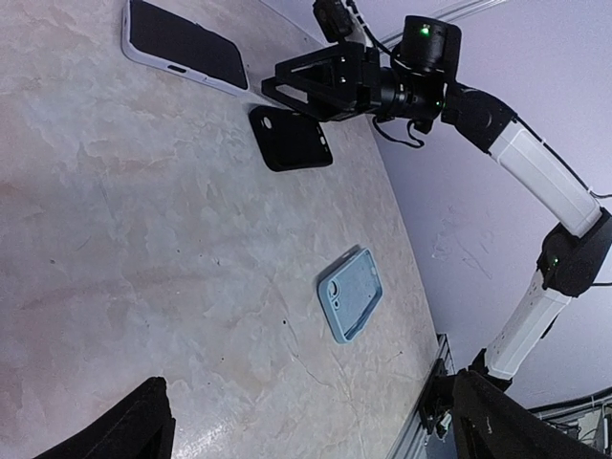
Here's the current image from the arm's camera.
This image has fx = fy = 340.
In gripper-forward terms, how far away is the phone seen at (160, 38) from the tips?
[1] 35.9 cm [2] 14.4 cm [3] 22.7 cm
[3]
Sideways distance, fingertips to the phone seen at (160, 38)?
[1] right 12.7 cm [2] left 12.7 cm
[2]
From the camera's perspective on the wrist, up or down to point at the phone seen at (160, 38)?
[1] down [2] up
[2]
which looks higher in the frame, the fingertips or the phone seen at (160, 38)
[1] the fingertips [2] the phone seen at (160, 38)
[2]
